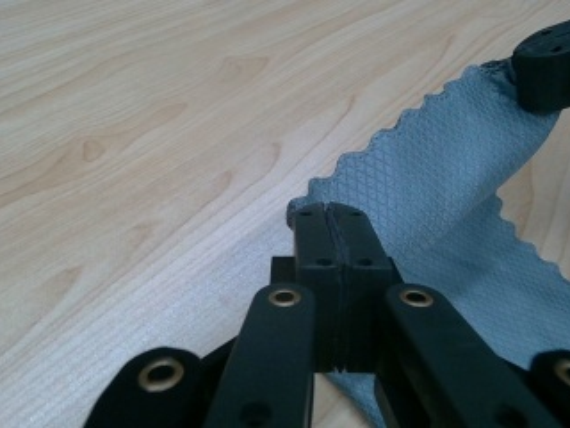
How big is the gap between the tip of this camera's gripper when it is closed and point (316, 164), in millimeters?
103

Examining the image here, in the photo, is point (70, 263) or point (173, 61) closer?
point (70, 263)

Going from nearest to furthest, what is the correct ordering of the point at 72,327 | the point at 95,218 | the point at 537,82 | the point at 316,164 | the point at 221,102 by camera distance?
the point at 537,82, the point at 72,327, the point at 95,218, the point at 316,164, the point at 221,102

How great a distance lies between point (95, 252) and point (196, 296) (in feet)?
0.17

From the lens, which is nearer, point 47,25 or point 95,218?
point 95,218

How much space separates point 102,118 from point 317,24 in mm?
168

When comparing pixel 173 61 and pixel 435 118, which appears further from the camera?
pixel 173 61

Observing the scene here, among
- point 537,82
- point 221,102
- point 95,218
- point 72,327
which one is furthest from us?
point 221,102

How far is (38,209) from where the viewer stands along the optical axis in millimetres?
183

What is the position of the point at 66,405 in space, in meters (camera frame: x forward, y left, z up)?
(0.140, 0.079, -0.070)

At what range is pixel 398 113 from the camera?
238mm

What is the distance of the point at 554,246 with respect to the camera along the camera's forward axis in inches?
7.57

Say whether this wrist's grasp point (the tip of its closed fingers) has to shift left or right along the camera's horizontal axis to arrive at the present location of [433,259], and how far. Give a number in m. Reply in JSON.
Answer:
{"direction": "right", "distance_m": 0.055}

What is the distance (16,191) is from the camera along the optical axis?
18.8 centimetres

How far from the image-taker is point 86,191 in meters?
0.19

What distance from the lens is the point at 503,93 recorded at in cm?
13.7

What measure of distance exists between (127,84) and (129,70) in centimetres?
1.3

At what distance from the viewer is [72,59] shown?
24.3cm

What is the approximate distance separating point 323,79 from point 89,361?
0.20 metres

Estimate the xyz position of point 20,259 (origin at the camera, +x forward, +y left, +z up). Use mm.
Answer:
(169, 116, -20)

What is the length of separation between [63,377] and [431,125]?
165 millimetres

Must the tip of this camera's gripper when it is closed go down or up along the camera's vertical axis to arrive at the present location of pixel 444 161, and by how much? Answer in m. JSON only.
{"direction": "up", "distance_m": 0.027}

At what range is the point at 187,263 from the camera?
0.17 m

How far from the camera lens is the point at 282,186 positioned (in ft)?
0.66

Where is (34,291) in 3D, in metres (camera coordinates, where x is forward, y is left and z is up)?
(0.162, 0.105, -0.032)

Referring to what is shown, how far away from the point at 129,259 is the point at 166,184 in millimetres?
44

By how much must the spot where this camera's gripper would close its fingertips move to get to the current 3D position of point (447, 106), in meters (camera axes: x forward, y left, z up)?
(0.026, -0.049, 0.047)
